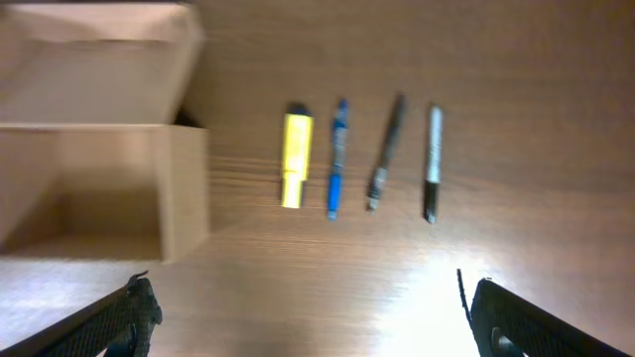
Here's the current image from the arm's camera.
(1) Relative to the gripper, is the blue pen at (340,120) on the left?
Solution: Nope
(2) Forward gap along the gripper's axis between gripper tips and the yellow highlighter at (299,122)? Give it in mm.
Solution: 293 millimeters
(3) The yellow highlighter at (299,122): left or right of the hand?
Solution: Left
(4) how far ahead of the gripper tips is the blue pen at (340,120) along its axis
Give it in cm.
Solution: 30.0 centimeters
